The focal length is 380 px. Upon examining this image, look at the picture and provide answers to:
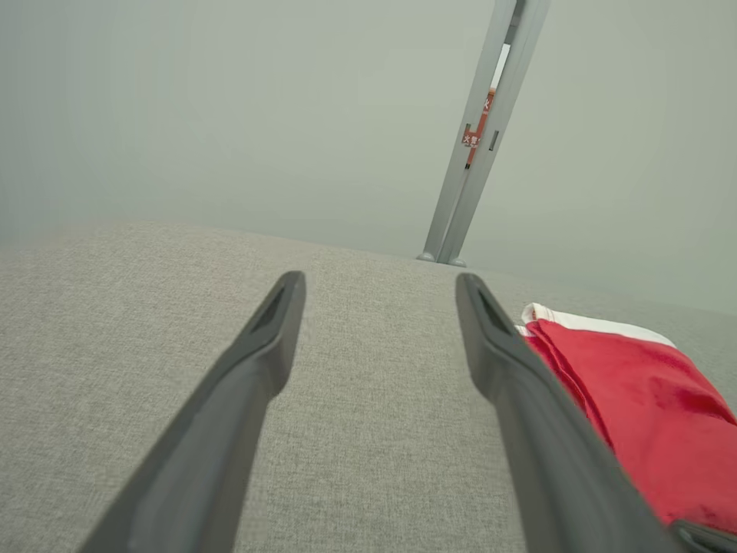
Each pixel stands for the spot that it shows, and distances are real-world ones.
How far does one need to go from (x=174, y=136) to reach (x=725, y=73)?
96.4 cm

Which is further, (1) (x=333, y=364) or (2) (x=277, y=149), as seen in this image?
(2) (x=277, y=149)

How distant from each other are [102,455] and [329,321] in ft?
0.561

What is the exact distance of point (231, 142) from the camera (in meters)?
0.663

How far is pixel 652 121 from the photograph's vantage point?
0.640 m

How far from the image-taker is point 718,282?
0.812 metres

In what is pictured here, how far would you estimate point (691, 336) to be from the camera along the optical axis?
42.1cm

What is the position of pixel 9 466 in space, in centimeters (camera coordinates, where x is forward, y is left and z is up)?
(18.0, 18.0, -9.6)

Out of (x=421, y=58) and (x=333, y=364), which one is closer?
(x=333, y=364)

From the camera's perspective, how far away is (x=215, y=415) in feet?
0.208

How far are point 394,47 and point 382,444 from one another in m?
0.589

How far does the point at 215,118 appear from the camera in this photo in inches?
25.23

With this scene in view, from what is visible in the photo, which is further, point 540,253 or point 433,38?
point 540,253

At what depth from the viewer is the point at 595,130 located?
64.9cm

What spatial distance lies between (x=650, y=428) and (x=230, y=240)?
40.2 cm

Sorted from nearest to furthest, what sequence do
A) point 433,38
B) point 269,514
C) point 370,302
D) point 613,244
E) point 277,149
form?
point 269,514, point 370,302, point 433,38, point 277,149, point 613,244

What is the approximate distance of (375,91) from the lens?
0.618m

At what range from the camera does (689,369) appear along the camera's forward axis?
10.46 inches

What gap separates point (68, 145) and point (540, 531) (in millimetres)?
885

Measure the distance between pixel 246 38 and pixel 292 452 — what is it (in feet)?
2.040

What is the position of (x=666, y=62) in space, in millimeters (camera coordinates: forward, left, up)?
(591, -497, 356)

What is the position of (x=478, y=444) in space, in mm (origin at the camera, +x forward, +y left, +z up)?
(239, -70, -106)

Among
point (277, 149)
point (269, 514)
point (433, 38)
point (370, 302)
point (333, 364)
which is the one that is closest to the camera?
point (269, 514)
